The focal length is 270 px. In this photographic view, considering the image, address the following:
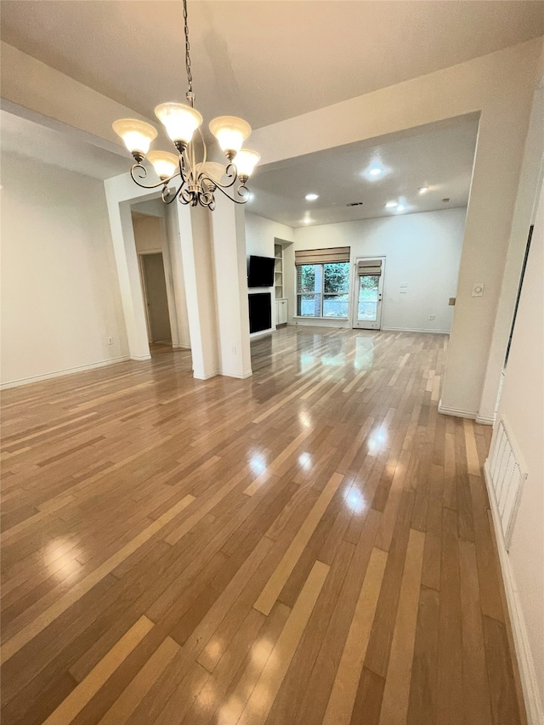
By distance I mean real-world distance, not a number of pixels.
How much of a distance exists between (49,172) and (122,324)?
8.13ft

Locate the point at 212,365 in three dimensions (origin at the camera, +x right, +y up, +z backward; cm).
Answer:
(-95, -4, -432)

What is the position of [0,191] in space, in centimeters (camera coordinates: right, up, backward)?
(-360, 226, -362)

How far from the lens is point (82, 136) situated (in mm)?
2658

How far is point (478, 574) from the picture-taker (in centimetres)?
133

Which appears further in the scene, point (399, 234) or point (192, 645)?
point (399, 234)

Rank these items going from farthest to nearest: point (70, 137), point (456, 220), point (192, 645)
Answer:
point (456, 220), point (70, 137), point (192, 645)

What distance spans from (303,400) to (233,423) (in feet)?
3.13

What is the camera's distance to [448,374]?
2840mm

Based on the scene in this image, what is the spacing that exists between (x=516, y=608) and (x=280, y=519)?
110cm

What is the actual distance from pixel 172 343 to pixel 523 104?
655cm

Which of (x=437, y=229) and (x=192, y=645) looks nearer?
(x=192, y=645)

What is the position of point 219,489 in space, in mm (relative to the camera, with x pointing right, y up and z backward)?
(-365, -891, -1906)

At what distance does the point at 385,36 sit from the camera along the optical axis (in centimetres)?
200

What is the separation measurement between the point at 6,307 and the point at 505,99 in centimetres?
597

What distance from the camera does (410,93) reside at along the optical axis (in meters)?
2.40

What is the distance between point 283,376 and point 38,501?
10.2 ft

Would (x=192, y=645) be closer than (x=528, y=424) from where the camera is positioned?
Yes

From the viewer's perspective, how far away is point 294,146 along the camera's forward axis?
2947 millimetres

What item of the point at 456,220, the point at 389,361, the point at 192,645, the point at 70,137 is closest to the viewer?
the point at 192,645

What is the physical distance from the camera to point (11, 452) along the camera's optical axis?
238 cm

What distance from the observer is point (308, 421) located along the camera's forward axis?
2.84m

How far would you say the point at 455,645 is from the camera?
1.06 m
